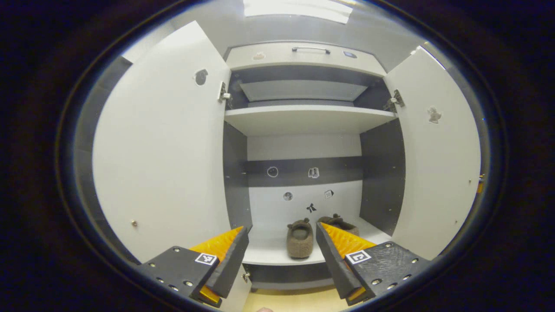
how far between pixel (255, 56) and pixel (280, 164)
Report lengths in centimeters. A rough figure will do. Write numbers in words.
forty-eight centimetres
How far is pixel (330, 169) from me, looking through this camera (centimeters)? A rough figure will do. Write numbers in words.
fifty-seven centimetres
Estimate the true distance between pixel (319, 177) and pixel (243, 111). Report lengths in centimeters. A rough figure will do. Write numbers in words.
forty-three centimetres
